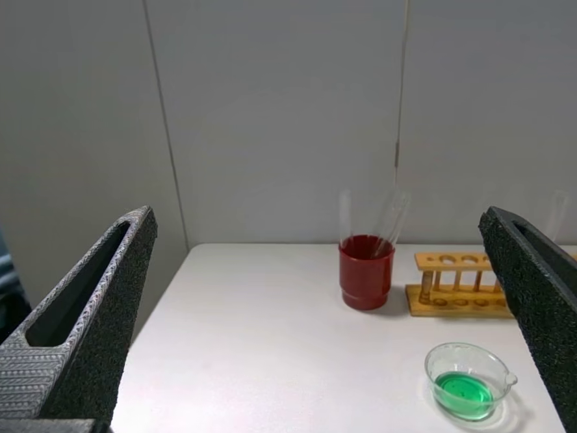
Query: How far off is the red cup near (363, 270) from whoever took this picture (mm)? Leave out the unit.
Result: 590
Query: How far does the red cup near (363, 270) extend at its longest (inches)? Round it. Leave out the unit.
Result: 4
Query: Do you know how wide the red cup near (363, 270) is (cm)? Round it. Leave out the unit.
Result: 7
